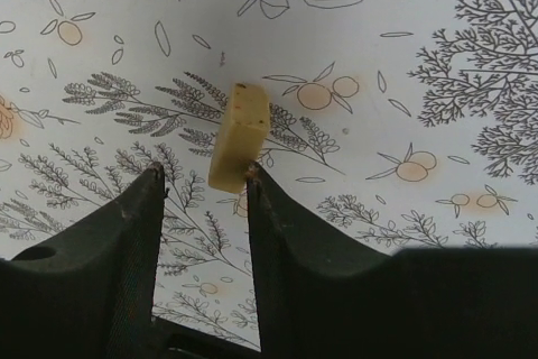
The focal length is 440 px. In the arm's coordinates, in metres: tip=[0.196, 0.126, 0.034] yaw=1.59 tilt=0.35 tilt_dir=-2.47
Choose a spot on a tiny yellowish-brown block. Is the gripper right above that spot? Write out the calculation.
Tiny yellowish-brown block: pixel (244, 129)
Where the gripper would land: (205, 168)
Offset right in the image ≈ 0.013 m
Offset up in the image ≈ 0.019 m
Image right, in the arm's axes = (cos(yaw), sin(yaw)) = (cos(1.59), sin(1.59)) = (-0.019, 1.000)
Image up, in the arm's axes = (-sin(yaw), cos(yaw)) = (-1.000, -0.019)
Move = offset right × image right + offset up × image up = 0.013 × (-0.019, 1.000) + 0.019 × (-1.000, -0.019) = (-0.019, 0.013) m
Goal = tip + move = (0.196, 0.126) + (-0.019, 0.013) = (0.177, 0.139) m
Length of the move = √((-0.019)² + 0.013²) = 0.023 m
Lined up (within 0.02 m)? 0.023 ≥ 0.02, so no
